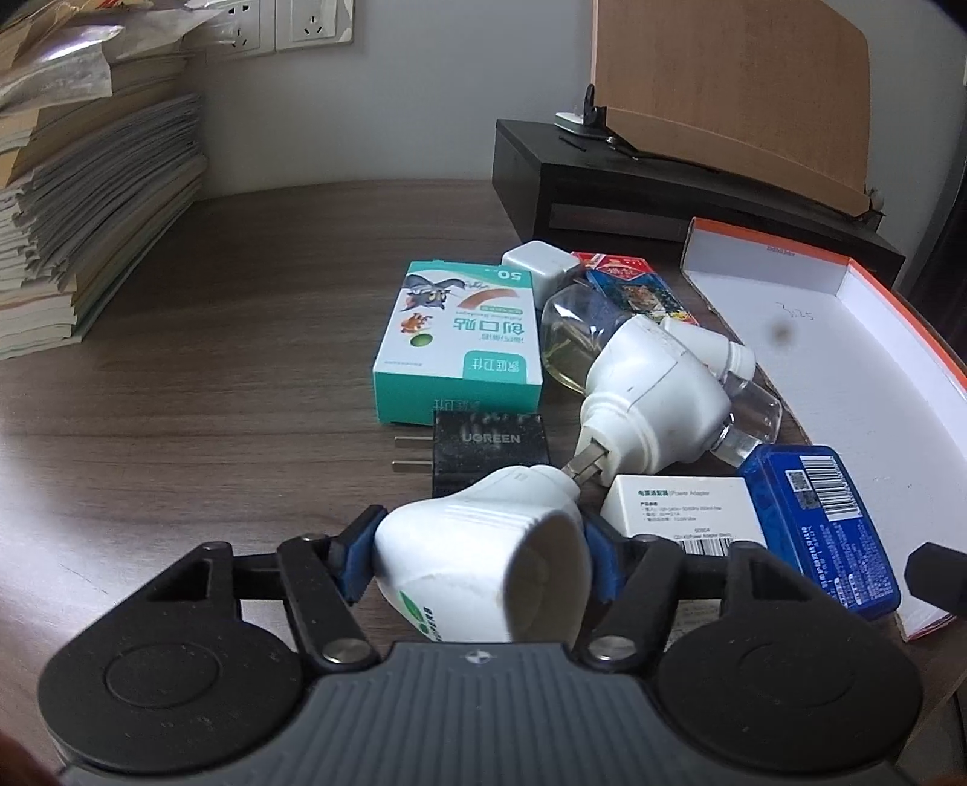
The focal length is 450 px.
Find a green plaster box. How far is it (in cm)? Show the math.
Position in the image: (458, 345)
Edge pixels: (381, 345), (538, 337)
Size in the image = √((538 - 381)² + (345 - 337)²) = 157 px
True size ≈ 7.0 cm
Depth = focal length · true size / size in the image = 450 · 7.0 / 157 = 20.1 cm
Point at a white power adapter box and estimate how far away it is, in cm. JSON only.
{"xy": [703, 514], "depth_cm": 14.7}
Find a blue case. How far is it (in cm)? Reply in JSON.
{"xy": [814, 517], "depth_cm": 13.9}
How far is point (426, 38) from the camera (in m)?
0.349
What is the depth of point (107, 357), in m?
0.218
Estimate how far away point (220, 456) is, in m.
0.178
